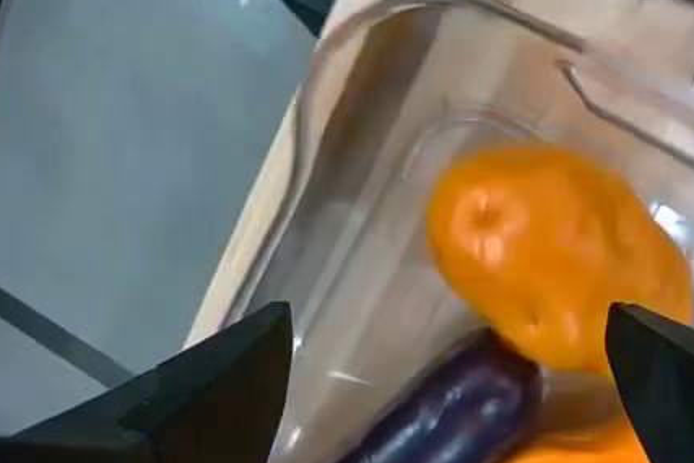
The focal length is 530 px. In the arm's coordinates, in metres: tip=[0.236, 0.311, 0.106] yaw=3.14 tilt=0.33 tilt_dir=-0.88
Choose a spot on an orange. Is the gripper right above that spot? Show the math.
Orange: at (555, 252)
Going straight down, the gripper lands at: (477, 276)
Error right in the image ≈ 0.023 m
Error up in the image ≈ 0.009 m
Image right, in the arm's axes = (cos(yaw), sin(yaw)) = (cos(3.14), sin(3.14)) = (-1.000, 0.002)
Image up, in the arm's axes = (-sin(yaw), cos(yaw)) = (-0.002, -1.000)
Move = error right · image right + error up · image up = 0.023 · (-1.000, 0.002) + 0.009 · (-0.002, -1.000) = (-0.023, -0.009) m
Goal = tip + move = (0.236, 0.311) + (-0.023, -0.009) = (0.213, 0.302) m
Distance to move = √((-0.023)² + (-0.009)²) = 0.025 m
Lined up (within 0.02 m)? 0.025 ≥ 0.02, so no
